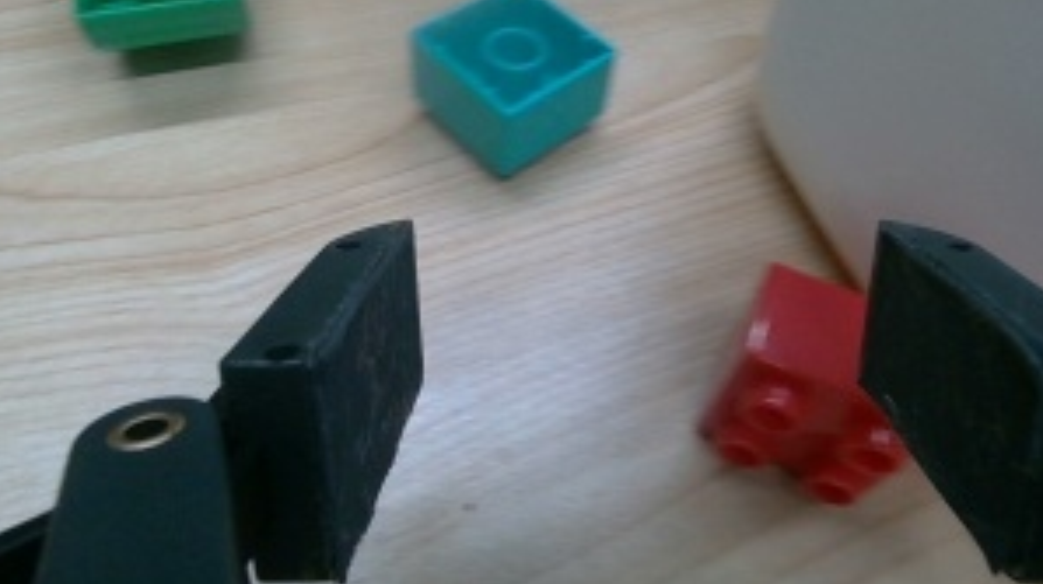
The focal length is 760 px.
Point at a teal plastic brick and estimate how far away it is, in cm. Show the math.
Pixel: (512, 64)
Edge pixels: (451, 10), (575, 134)
Size in the image = √((575 − 451)² + (134 − 10)²) = 175 px
True size ≈ 3.7 cm
Distance from the camera = focal length × true size / size in the image = 760 × 3.7 / 175 = 16.1 cm
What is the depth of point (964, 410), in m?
0.07
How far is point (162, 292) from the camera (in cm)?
14.1
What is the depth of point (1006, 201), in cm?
10.8
